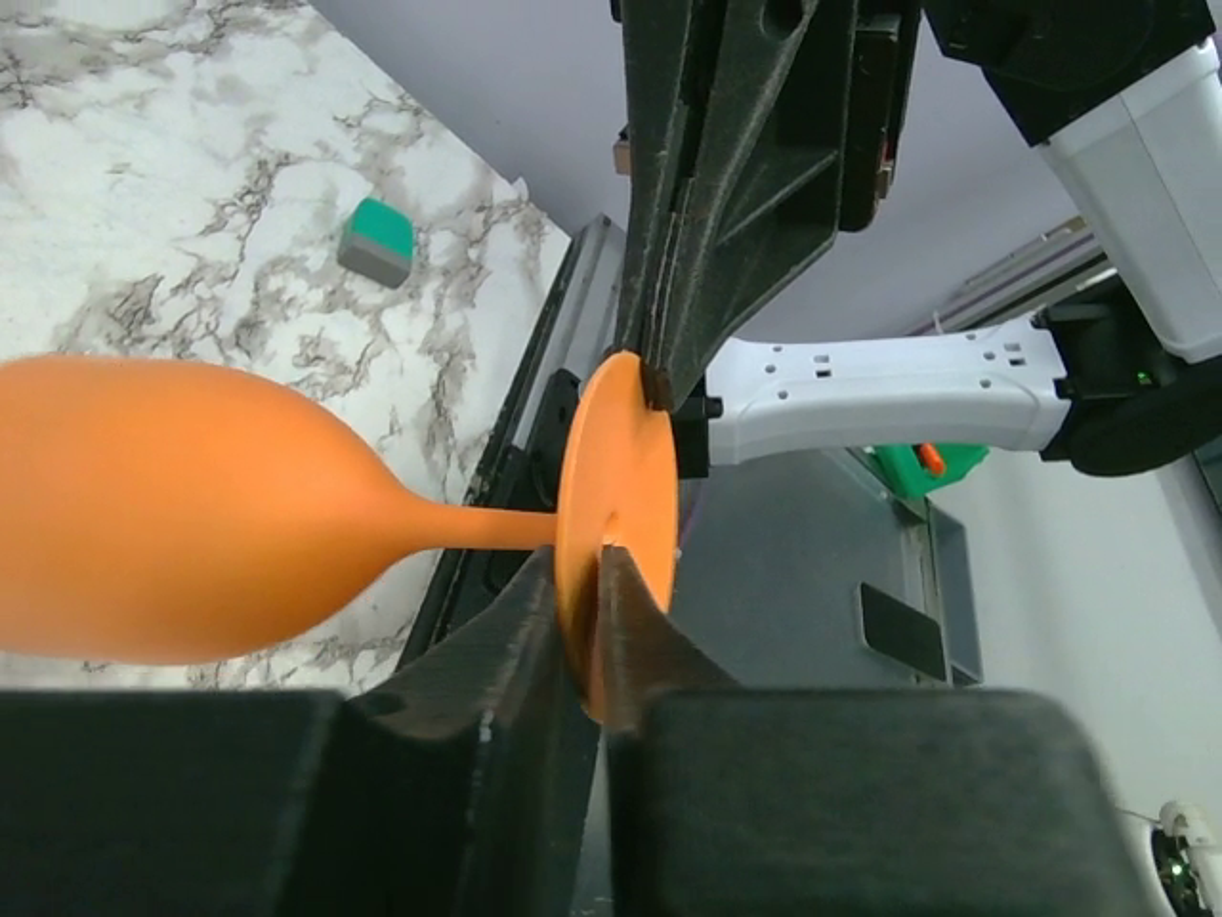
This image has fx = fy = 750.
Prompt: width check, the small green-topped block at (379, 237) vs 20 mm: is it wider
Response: Yes

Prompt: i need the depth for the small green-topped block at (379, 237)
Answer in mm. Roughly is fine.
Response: 487 mm

